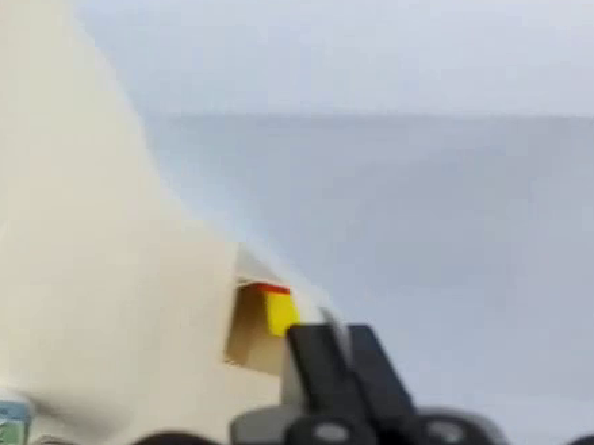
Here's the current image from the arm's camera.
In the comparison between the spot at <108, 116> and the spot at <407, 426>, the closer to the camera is the spot at <407, 426>.
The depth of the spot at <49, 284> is 31 inches.
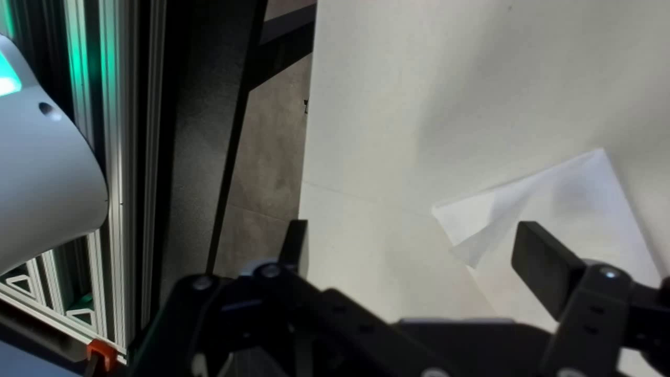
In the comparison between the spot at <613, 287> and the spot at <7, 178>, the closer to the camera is the spot at <613, 287>.
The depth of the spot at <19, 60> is 9 inches.
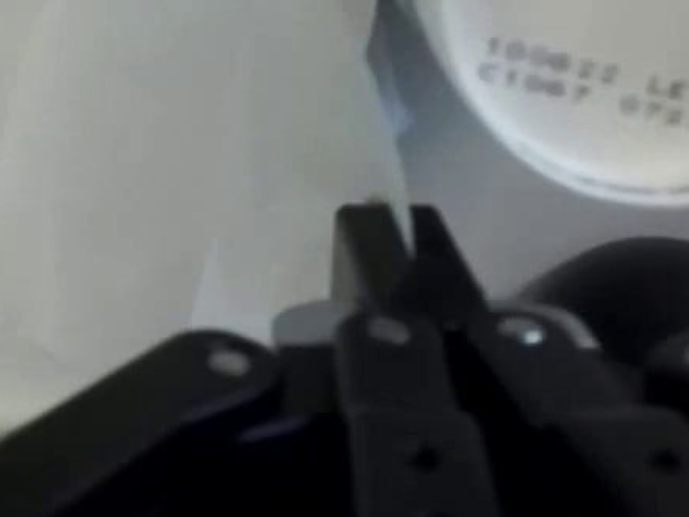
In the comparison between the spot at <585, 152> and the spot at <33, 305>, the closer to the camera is the spot at <585, 152>.
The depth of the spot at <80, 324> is 15 inches.
